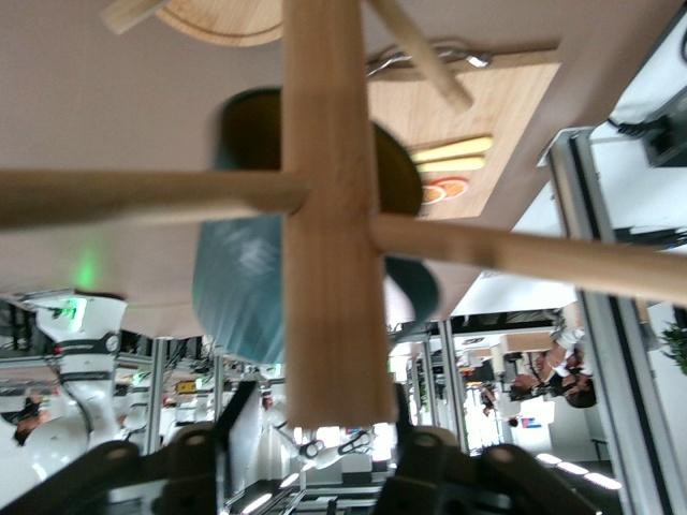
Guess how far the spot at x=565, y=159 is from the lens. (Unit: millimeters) I'd say 484 mm.
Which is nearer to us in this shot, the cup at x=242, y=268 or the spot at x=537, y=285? It looks like the cup at x=242, y=268 is nearer.
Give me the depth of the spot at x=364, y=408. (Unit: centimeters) Its depth is about 8.2 cm.
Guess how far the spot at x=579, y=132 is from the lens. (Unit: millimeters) Approximately 479 mm.
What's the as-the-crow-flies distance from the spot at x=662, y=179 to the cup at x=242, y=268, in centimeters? About 73.5 cm apart.
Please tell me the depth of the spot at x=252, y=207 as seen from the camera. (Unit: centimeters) Close to 8.6 cm.
